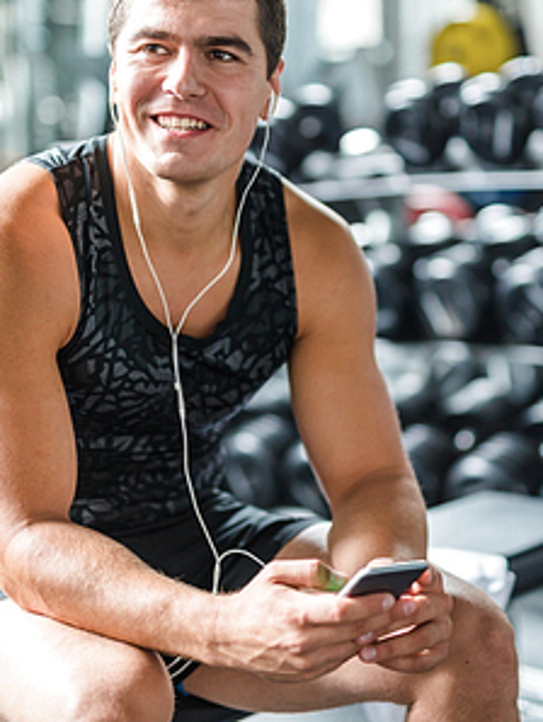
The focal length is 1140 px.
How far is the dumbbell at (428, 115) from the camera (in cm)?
308.8
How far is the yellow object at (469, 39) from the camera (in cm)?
403.5
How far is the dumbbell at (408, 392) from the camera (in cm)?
304.7
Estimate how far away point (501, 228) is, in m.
3.05
